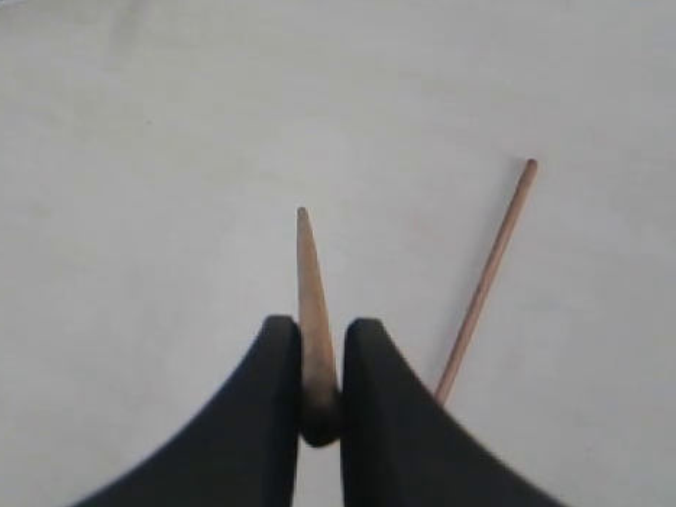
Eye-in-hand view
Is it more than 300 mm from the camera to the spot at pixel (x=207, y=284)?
yes

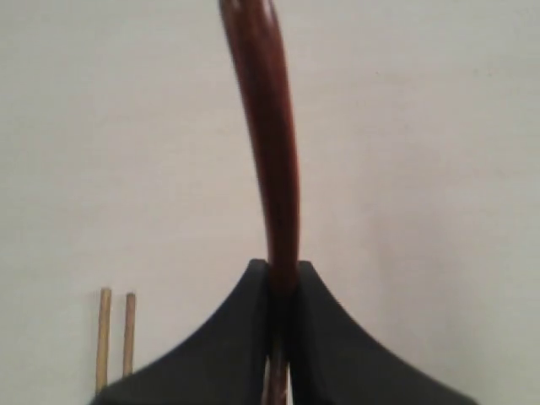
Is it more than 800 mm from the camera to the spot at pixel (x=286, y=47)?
no

